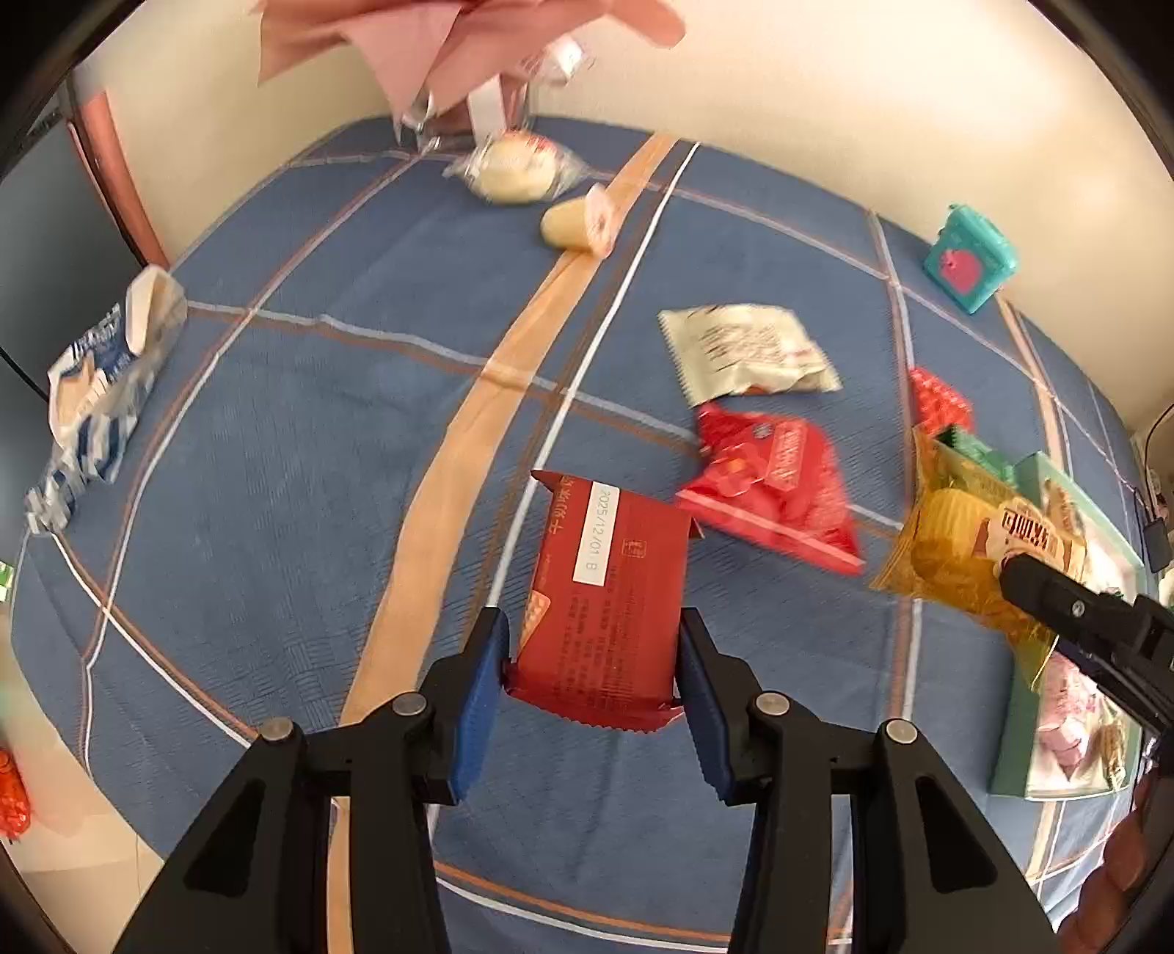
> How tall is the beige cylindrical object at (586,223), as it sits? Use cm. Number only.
3.6
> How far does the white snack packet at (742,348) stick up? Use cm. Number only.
1.7
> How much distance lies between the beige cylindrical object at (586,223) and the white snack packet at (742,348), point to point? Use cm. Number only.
11.6
